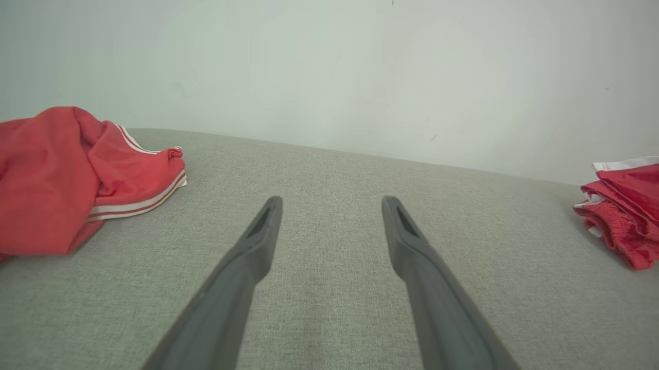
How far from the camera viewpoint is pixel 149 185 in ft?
0.721

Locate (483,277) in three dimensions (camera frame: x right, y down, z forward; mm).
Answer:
(143, 94, 229)

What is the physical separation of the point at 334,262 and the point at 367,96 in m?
0.408

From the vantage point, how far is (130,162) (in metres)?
0.237

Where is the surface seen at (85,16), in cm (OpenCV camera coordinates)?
(-43.5, -28.8, 42.5)

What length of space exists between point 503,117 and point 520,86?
7.2cm

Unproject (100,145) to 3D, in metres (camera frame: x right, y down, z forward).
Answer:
(-0.213, -0.029, 0.228)

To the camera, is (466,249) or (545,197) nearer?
(466,249)

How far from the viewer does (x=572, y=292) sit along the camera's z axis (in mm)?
234

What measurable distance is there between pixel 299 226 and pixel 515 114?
1.975 feet

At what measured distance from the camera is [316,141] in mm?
577

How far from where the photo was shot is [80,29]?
43.4 centimetres

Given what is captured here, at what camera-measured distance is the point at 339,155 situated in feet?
1.315

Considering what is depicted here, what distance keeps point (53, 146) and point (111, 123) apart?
9.7 cm

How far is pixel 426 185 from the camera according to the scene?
356 mm

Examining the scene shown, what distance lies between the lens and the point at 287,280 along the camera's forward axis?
0.194m

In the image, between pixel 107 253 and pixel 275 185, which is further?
pixel 275 185

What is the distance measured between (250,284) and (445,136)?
0.610m

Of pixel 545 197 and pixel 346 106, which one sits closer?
pixel 545 197

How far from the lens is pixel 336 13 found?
1.484ft

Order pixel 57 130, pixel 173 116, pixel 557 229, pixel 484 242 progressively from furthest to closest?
pixel 173 116
pixel 557 229
pixel 484 242
pixel 57 130

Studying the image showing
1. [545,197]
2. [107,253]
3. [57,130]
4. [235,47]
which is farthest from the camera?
[235,47]

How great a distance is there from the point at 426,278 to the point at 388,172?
0.313m
